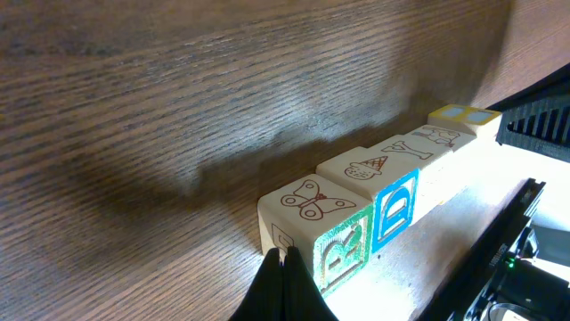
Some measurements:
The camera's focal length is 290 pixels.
1. depth of the point at column 208, row 300
A: 0.109 m
B: 0.069 m
A: 0.109 m
2. I'd like to know the distance between the point at column 321, row 101 and the point at column 208, row 300.
A: 0.045 m
B: 0.087 m
B: 0.087 m
3. Camera distance of the point at column 530, row 123?
A: 0.308 m
B: 0.181 m
B: 0.181 m
